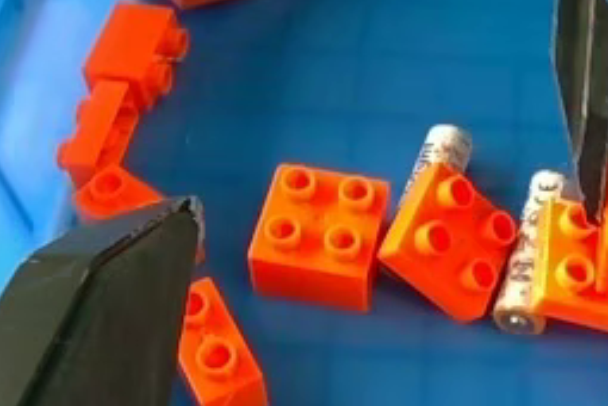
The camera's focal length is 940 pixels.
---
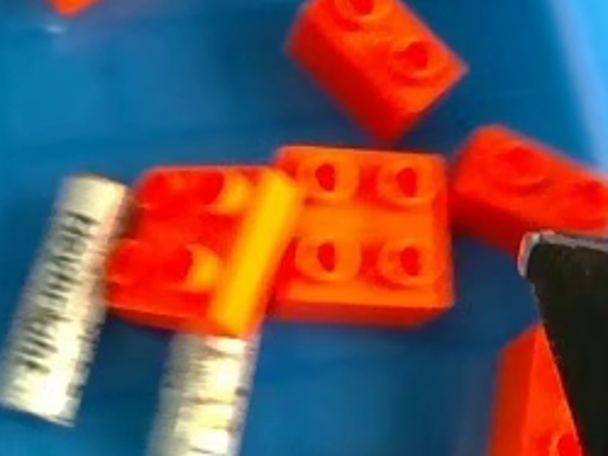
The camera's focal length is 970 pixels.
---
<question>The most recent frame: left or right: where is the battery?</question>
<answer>left</answer>
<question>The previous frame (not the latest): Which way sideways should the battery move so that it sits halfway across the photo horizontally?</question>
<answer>left</answer>
